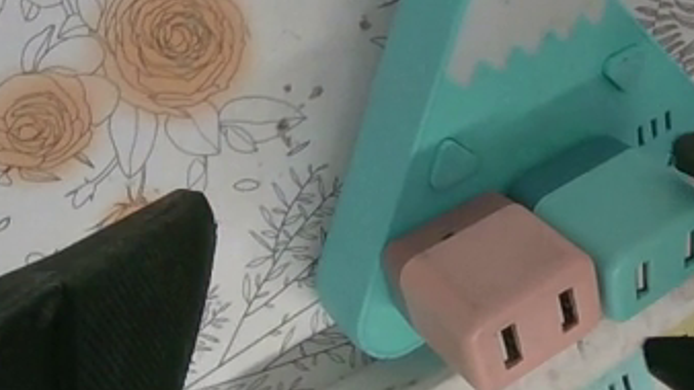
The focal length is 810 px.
Operator: When the wrist drifts right in the image from above the teal triangular socket at (499, 48), is it going away from or toward the teal plug at (633, 230)?
Robot: toward
Operator: Should a gripper that must stay clear of the teal plug at (633, 230) avoid moving right from the teal triangular socket at (499, 48), as seen by the camera?
Robot: yes
Operator: After a vertical flip of this frame, where would the pink plug at (495, 292) appear: right or left?
Robot: right
Operator: If you swept your gaze across the photo from one side edge to the other, which edge, left or right, should you start from to reach the pink plug at (495, 292) as late as possible?
Robot: left
